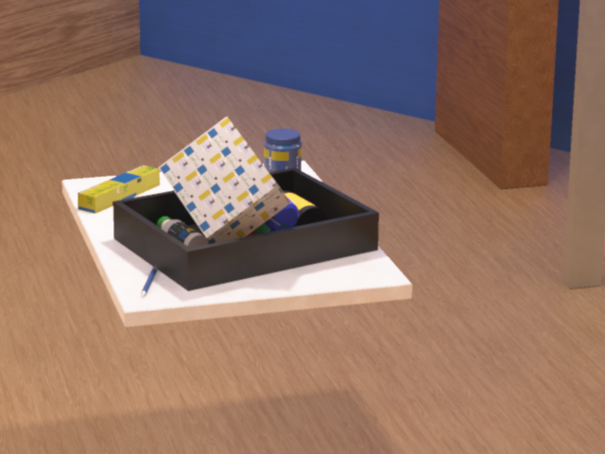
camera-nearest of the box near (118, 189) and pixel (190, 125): box near (118, 189)
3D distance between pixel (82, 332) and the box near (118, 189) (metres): 1.12
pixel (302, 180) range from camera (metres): 3.64
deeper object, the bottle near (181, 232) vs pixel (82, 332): pixel (82, 332)
